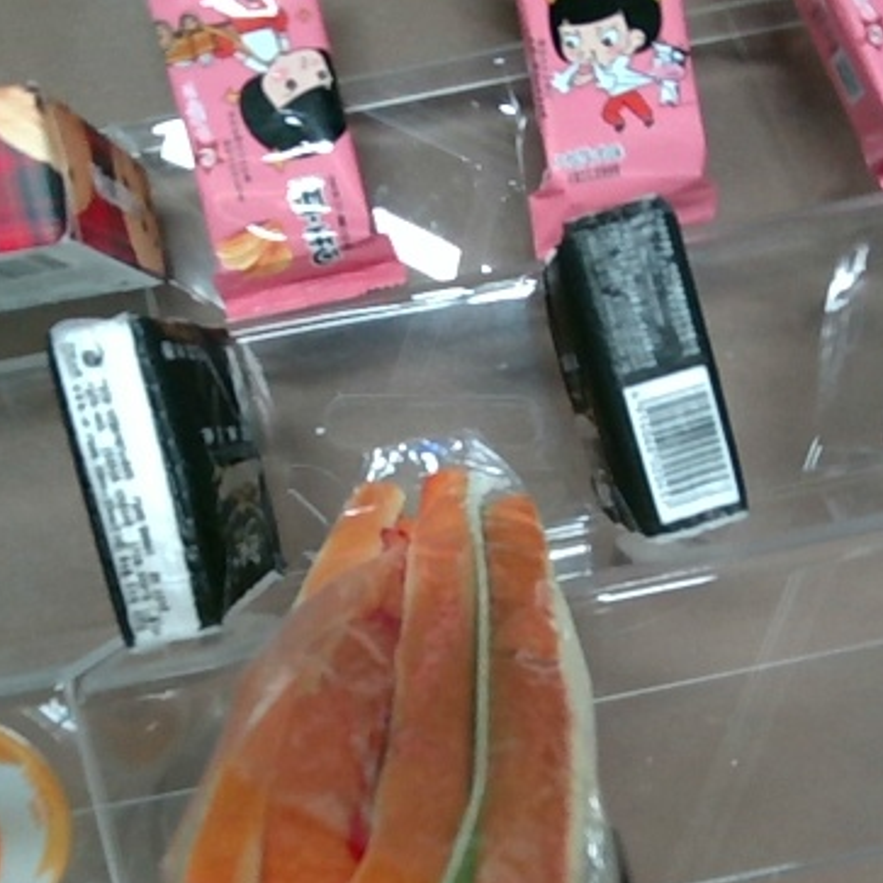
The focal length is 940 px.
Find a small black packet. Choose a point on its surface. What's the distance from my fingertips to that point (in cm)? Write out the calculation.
Where the fingertips would meet: at (428, 866), depth: about 15.5 cm
Small black packet: at (154, 390), depth: about 20.6 cm
Ahead = object depth - fingertip depth = 20.6 - 15.5 = 5.1 cm
Right of the fingertips: about -6.4 cm
Down from the fingertips: about -8.7 cm
Total distance = sqrt(ahead^2 + right^2 + down^2) = sqrt(5.1^2 + (-6.4)^2 + (-8.7)^2) = 11.9 cm
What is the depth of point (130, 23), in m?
0.334
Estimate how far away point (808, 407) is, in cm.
35.4
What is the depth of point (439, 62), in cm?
33.9
